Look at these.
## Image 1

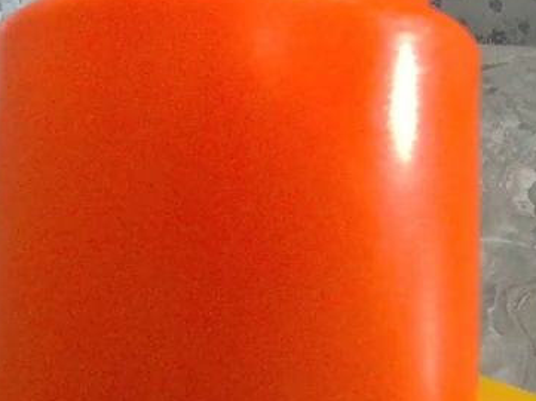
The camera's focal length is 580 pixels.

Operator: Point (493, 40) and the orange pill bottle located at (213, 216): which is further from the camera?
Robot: point (493, 40)
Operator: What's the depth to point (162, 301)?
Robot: 4.7 cm
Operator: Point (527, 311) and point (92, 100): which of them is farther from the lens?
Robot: point (527, 311)
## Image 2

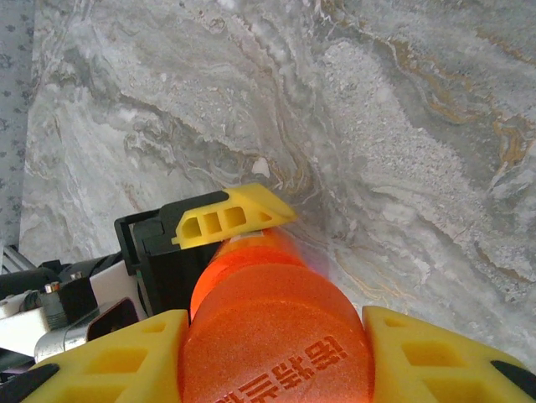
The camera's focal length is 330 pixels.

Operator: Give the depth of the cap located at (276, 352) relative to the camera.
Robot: 7.9 cm
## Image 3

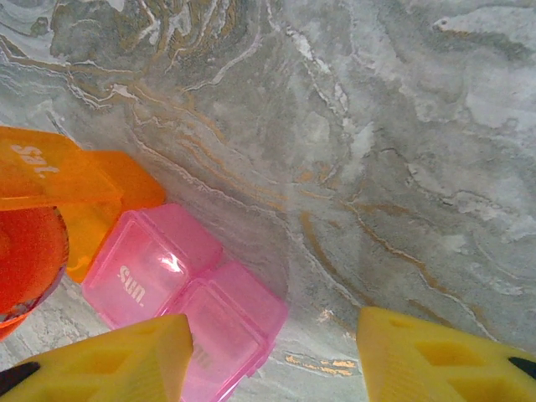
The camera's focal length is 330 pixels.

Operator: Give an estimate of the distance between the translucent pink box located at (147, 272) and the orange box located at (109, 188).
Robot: 2.6 cm
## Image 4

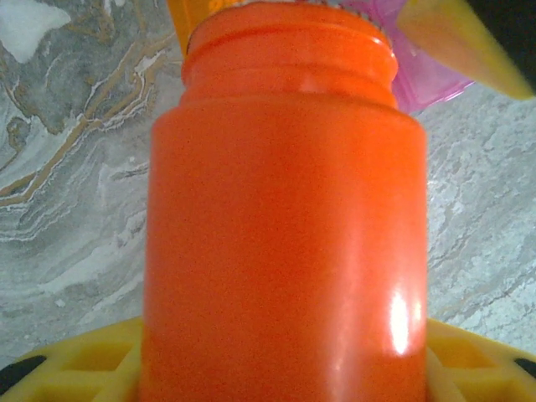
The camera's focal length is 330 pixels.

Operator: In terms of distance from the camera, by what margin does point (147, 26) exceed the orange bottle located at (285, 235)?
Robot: 5.8 cm
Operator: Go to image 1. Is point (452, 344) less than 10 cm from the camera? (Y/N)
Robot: Y
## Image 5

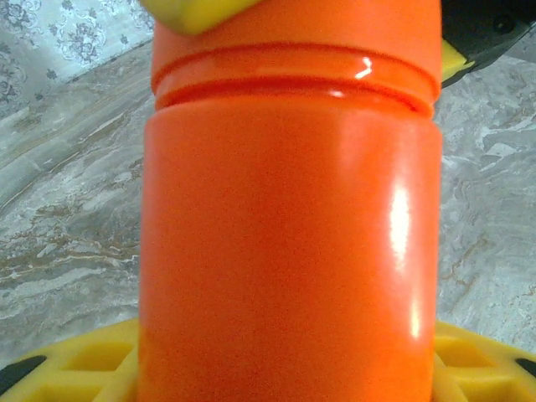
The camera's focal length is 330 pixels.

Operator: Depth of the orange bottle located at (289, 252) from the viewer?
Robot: 4.7 cm
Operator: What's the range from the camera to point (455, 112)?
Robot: 40.1 cm
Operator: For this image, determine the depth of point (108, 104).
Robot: 40.4 cm
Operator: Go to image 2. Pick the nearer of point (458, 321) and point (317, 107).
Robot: point (458, 321)
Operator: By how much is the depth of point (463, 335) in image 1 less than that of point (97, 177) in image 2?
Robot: 42.0 cm
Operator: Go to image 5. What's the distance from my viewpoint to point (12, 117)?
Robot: 38.9 cm
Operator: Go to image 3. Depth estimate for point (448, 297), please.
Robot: 8.9 cm
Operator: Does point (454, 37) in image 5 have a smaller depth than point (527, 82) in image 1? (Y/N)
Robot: Y
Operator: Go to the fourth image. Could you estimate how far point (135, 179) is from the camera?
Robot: 11.1 cm
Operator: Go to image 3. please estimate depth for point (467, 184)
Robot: 8.3 cm
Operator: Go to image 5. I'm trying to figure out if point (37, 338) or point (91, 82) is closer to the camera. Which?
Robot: point (37, 338)
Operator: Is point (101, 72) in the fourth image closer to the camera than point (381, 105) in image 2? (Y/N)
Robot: Y
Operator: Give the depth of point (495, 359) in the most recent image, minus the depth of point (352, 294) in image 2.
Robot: -21.5 cm
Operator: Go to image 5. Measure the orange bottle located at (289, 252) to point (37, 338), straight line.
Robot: 26.8 cm
